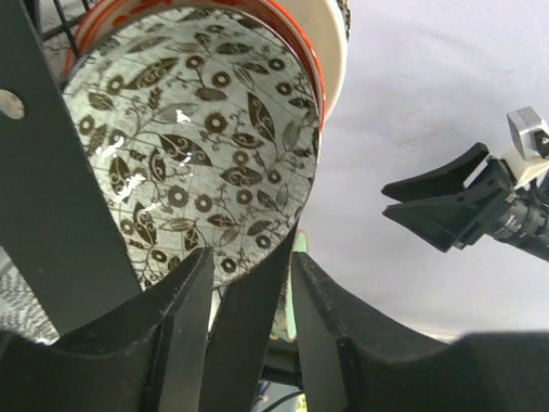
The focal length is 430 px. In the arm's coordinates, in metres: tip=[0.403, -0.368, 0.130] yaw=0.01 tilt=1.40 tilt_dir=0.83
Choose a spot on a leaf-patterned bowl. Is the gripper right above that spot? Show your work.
Leaf-patterned bowl: pixel (192, 105)
Spot straight below the gripper: (6, 244)
Error right in the image ≈ 0.041 m
Error up in the image ≈ 0.061 m
Image right, in the arm's axes = (cos(yaw), sin(yaw)) = (cos(0.01), sin(0.01)) = (1.000, 0.010)
Image up, in the arm's axes = (-sin(yaw), cos(yaw)) = (-0.010, 1.000)
Move = error right × image right + error up × image up = 0.041 × (1.000, 0.010) + 0.061 × (-0.010, 1.000) = (0.040, 0.061) m
New position = tip + move = (0.403, -0.368) + (0.040, 0.061) = (0.443, -0.307) m
Length of the move = √(0.040² + 0.061²) = 0.073 m
Lined up (within 0.02 m)? 0.073 ≥ 0.02, so no
